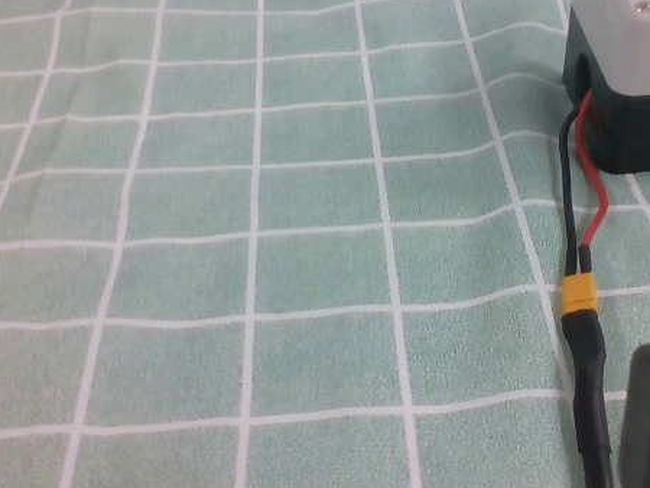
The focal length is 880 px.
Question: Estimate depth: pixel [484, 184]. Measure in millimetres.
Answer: 339 millimetres.

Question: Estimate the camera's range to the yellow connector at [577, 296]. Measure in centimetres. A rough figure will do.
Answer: 28 centimetres.

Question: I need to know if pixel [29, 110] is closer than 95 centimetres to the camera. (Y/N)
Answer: Y.

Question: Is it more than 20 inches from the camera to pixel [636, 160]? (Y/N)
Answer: N.

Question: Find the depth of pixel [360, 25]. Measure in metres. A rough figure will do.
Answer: 0.44 metres.

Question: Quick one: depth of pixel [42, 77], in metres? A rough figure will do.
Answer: 0.45 metres.

